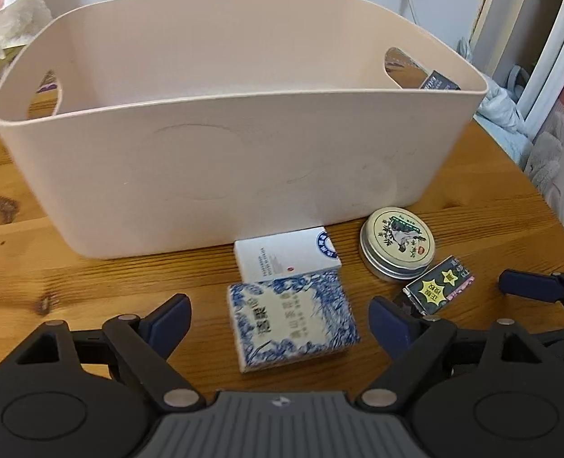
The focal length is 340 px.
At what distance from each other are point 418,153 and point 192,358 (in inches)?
6.97

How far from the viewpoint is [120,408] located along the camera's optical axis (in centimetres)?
5.4

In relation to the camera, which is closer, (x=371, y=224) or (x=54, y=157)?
(x=54, y=157)

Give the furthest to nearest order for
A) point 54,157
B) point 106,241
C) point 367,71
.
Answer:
point 367,71 > point 106,241 > point 54,157

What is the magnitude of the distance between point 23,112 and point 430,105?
22.6 cm

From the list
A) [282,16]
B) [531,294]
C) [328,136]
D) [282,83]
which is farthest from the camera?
[282,83]

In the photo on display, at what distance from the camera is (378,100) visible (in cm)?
14.0

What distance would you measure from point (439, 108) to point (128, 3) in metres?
0.259

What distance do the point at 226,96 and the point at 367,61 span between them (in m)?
0.247

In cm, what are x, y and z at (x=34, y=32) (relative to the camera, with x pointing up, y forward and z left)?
(28.0, 32.3, 35.7)

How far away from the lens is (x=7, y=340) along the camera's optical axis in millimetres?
154

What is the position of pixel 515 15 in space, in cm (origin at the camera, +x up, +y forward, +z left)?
(54.4, 57.8, -60.3)

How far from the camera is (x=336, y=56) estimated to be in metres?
0.320

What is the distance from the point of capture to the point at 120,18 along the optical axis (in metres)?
0.227

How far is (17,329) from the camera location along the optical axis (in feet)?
0.526

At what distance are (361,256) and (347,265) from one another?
0.013m

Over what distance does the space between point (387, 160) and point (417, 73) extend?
37.3 centimetres

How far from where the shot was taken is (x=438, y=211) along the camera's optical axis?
0.881 feet

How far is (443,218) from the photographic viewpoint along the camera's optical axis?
0.265 m

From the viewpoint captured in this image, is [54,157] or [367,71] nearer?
[54,157]

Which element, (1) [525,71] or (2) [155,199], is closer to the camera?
(2) [155,199]

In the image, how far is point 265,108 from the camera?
0.127m

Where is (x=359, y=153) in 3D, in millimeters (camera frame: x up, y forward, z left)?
(39, 169, -40)
